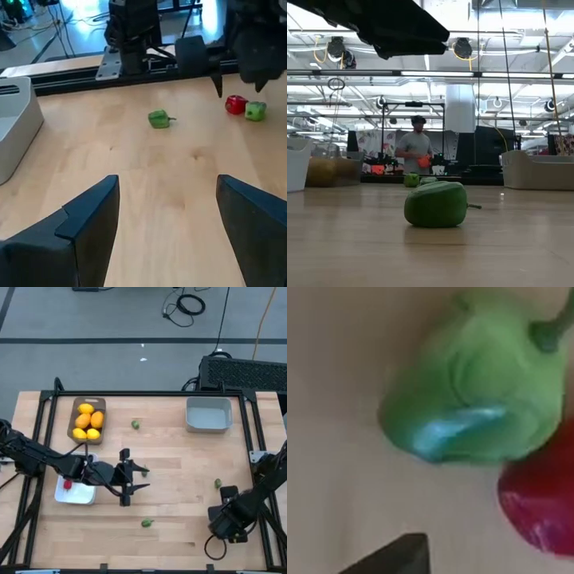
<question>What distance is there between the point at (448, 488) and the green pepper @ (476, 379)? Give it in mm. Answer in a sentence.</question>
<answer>The real-world distance between the point at (448, 488) and the green pepper @ (476, 379) is approximately 47 millimetres.</answer>
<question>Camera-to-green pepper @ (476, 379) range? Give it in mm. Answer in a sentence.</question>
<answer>The z-distance from the camera to the green pepper @ (476, 379) is 98 millimetres.</answer>
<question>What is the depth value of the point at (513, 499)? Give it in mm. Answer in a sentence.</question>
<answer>Seen from the camera, the point at (513, 499) lies at a depth of 116 millimetres.</answer>
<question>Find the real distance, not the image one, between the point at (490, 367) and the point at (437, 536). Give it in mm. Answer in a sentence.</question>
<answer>The distance of the point at (490, 367) from the point at (437, 536) is about 62 millimetres.</answer>
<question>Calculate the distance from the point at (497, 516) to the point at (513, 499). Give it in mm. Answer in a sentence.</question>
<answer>The real-world distance between the point at (497, 516) and the point at (513, 499) is approximately 26 millimetres.</answer>
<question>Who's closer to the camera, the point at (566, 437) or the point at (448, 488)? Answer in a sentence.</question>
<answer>Between the point at (448, 488) and the point at (566, 437), the nearer to the camera turns out to be the point at (566, 437).</answer>
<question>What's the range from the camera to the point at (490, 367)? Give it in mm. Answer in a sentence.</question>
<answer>Seen from the camera, the point at (490, 367) lies at a depth of 97 millimetres.</answer>
